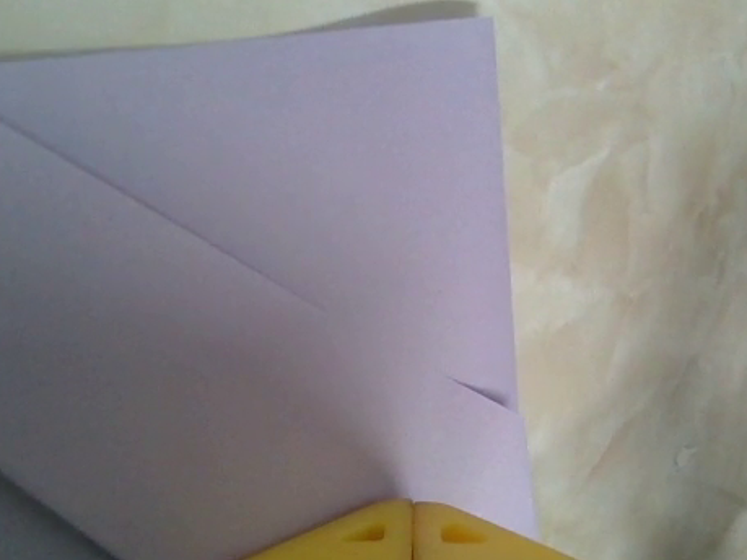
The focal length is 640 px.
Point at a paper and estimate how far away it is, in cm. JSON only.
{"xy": [184, 409], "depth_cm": 6.8}
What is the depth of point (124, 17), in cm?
5.7
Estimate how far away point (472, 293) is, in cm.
9.8
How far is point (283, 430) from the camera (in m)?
0.078
